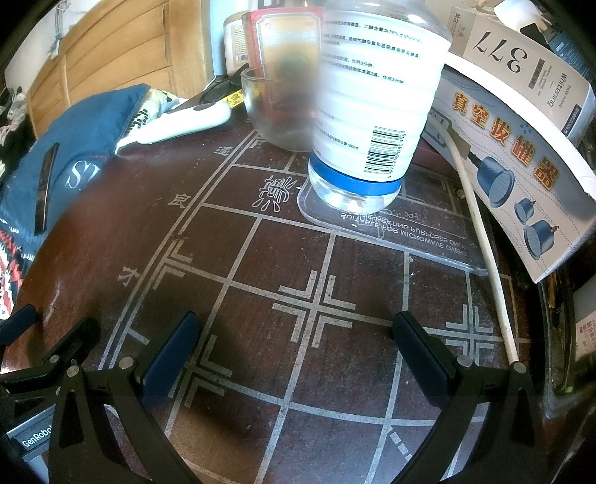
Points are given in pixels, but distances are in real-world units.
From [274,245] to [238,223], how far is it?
35mm

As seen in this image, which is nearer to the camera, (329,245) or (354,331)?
(354,331)

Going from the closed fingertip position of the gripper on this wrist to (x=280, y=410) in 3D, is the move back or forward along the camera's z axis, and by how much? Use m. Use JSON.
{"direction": "back", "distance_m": 0.036}

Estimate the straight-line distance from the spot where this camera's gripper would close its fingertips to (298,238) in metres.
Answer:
0.052

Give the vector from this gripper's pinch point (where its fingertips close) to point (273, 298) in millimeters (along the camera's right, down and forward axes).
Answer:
(-14, -9, 2)

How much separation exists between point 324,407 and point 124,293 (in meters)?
0.148

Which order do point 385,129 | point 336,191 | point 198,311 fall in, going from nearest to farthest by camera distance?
point 385,129 < point 198,311 < point 336,191

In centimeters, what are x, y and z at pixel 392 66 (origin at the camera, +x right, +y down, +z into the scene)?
(4.3, -8.3, 7.2)

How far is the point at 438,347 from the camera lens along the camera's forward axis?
0.075 meters

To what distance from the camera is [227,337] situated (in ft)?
0.380

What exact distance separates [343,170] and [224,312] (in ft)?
0.363

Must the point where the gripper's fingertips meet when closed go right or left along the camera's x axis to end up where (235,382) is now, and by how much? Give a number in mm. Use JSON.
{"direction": "left", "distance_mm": 32}

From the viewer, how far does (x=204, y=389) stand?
98mm

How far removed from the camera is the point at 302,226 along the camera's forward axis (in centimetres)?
16.3

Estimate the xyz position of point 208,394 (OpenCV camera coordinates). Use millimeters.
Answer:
(-45, 75, 96)

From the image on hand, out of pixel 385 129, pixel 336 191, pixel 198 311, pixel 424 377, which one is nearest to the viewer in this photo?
pixel 424 377

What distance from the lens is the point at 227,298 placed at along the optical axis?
13.0cm

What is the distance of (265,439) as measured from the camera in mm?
83

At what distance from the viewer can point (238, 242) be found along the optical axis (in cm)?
15.5

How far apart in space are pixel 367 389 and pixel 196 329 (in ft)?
0.311

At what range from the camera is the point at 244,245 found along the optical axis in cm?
15.3

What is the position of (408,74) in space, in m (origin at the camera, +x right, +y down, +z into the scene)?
(0.052, -0.081, 0.073)

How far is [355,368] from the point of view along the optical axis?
10.6cm

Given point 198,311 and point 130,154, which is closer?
point 198,311

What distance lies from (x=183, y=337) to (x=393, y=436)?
11.8cm

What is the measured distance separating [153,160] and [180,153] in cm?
3.9

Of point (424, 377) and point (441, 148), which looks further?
point (441, 148)
